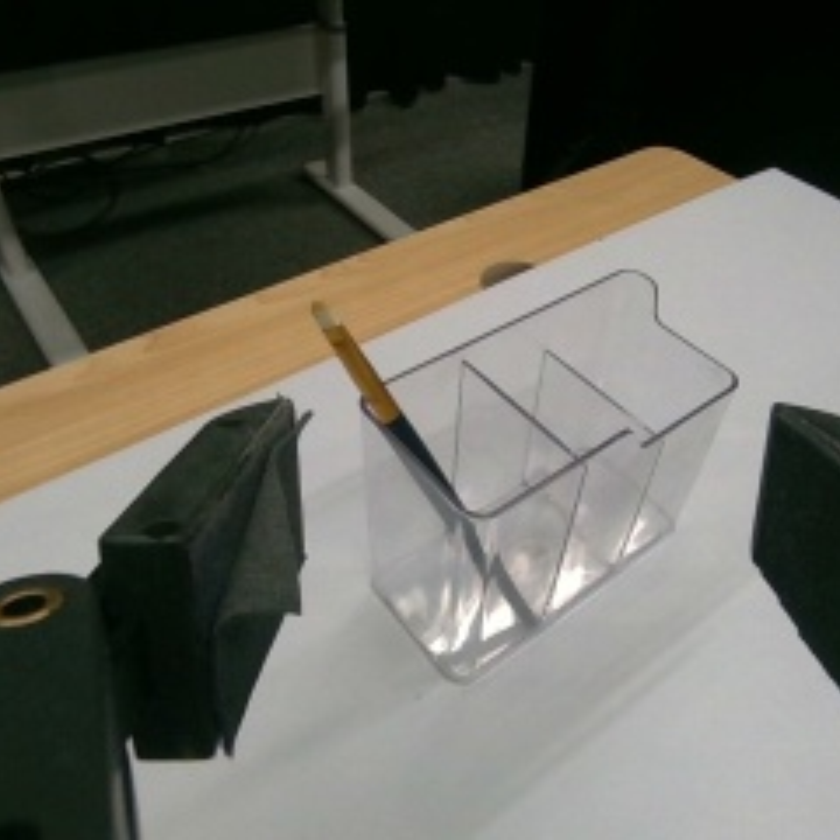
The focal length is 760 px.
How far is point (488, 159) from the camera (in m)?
2.057
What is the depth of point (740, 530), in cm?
33.6
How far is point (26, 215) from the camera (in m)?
1.717
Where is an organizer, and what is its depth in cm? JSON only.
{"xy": [565, 411], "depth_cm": 29.0}
